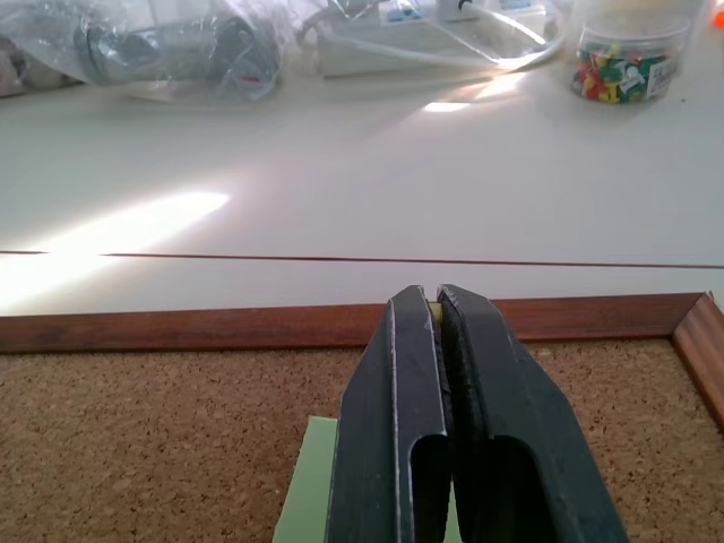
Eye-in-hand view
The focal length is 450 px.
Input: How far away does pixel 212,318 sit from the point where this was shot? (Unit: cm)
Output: 16.3 cm
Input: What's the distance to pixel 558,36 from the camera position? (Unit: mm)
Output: 318 mm
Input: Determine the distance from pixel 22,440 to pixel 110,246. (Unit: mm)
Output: 110 mm
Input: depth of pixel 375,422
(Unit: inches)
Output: 2.4 in
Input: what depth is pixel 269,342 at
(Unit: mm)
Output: 152 mm
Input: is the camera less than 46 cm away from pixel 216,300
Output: yes
